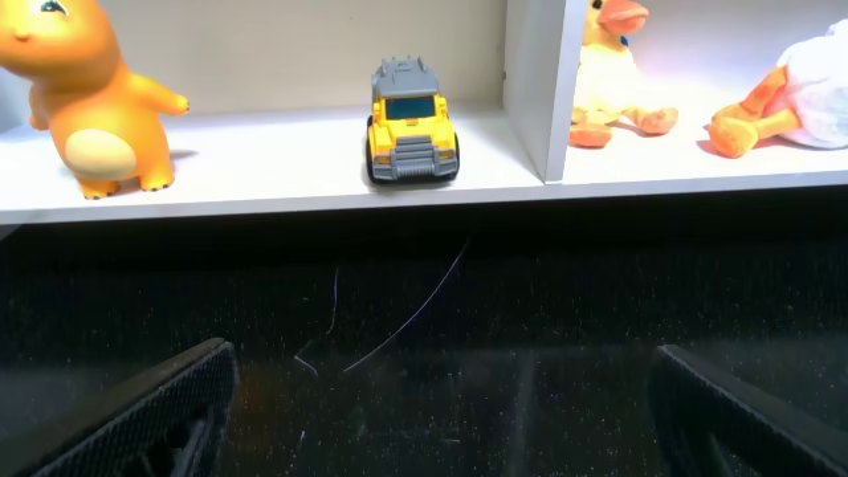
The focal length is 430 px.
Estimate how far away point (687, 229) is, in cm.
40.6
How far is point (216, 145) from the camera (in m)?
0.384
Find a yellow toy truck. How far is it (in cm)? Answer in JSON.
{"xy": [414, 141], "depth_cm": 27.2}
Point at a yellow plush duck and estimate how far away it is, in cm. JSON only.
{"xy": [611, 92], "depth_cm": 34.5}
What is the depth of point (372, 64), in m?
0.431
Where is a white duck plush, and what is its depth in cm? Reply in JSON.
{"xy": [793, 107], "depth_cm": 30.3}
